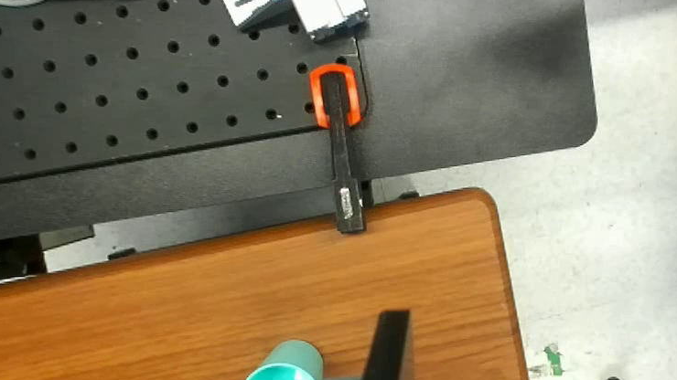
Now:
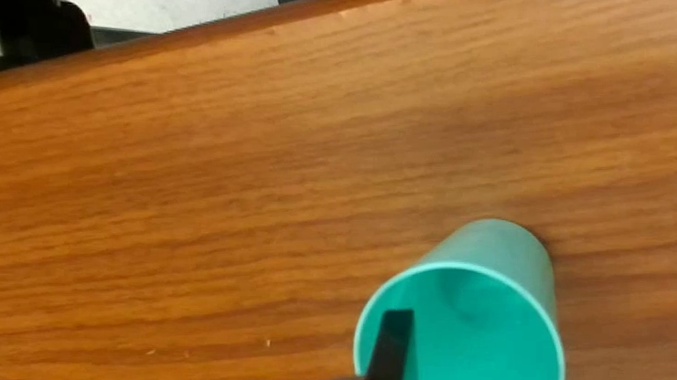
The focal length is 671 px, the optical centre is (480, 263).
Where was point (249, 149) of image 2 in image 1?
[170, 315]
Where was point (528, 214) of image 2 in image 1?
[309, 336]
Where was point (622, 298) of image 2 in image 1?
[354, 369]
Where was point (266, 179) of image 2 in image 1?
[179, 328]
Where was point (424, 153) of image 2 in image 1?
[260, 312]
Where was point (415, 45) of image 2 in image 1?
[254, 266]
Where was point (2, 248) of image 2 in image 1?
[18, 375]
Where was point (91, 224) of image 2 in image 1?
[77, 357]
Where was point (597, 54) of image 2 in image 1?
[334, 268]
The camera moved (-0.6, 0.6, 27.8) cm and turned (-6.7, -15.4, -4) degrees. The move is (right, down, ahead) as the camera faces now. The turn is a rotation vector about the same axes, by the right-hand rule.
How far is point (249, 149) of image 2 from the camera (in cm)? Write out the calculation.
Same point in image 1: (170, 315)
Lens distortion: small
With the camera's turn undone = (170, 315) rotated by (6.7, 15.4, 4) degrees = (369, 221)
Shift in x = 369 - 249 = 120 px
Pixels from centre = 369 - 480 = -111 px
Depth = (focal length * move right - pixels from centre * move ahead) / shift = (671 * (-0.6) - (-111) * 27.8) / 120 = (-402.6 - (-3085.8)) / 120 = 2683.2 / 120 = 22.4 cm
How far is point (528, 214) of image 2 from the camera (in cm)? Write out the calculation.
Same point in image 1: (309, 336)
Lens distortion: small
With the camera's turn undone = (309, 336) rotated by (6.7, 15.4, 4) degrees = (492, 250)
Shift in x = 492 - 528 = -36 px
Pixels from centre = 492 - 480 = 12 px
Depth = (focal length * move right - pixels from centre * move ahead) / shift = (671 * (-0.6) - 12 * 27.8) / (-36) = (-402.6 - 333.6) / (-36) = -736.2 / (-36) = 20.5 cm
